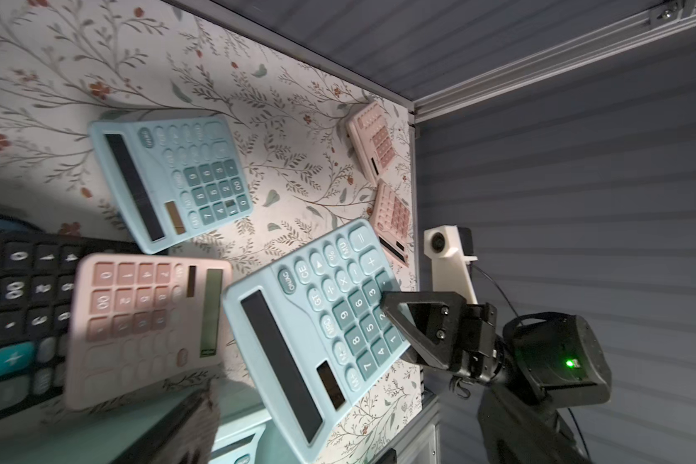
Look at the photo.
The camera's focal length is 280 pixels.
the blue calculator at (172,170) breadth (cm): 14.3
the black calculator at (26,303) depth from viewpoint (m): 0.194
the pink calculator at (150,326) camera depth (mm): 273
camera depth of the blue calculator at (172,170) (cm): 30.2
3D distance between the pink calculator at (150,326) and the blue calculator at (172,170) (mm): 152
